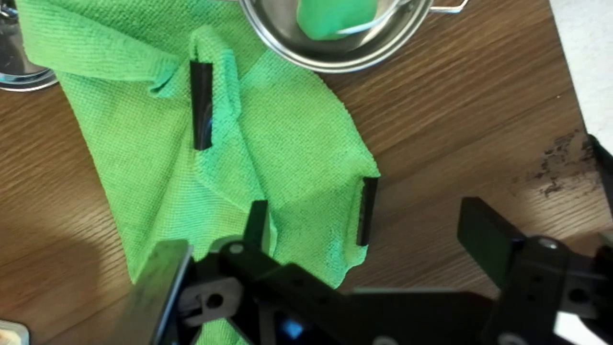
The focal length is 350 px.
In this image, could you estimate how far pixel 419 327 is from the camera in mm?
83

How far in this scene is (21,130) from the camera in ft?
0.746

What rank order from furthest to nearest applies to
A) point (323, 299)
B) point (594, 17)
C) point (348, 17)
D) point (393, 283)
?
1. point (393, 283)
2. point (594, 17)
3. point (348, 17)
4. point (323, 299)

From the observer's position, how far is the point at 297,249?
0.250 metres

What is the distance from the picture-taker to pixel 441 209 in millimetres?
247

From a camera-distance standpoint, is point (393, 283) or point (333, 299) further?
point (393, 283)

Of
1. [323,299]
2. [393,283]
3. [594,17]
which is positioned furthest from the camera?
[393,283]

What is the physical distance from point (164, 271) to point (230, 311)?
0.090 ft

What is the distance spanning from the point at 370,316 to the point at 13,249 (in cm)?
29.3

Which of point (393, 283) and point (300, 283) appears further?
point (393, 283)

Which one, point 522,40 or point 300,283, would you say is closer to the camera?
point 300,283

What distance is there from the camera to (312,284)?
90mm

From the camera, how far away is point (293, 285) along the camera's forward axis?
89 millimetres

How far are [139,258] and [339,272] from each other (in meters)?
0.141

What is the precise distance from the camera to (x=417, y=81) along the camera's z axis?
215 millimetres

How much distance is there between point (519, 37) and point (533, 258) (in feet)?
0.517

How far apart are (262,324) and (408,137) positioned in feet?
0.545

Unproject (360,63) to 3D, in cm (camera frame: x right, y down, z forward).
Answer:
(2.9, -5.9, 19.0)

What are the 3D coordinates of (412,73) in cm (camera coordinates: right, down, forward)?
(6.4, -6.1, 21.4)

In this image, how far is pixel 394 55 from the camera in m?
0.210

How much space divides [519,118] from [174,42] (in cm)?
21.7

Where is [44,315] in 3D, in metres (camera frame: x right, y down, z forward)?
(-0.207, 0.112, 0.278)

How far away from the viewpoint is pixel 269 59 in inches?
7.97
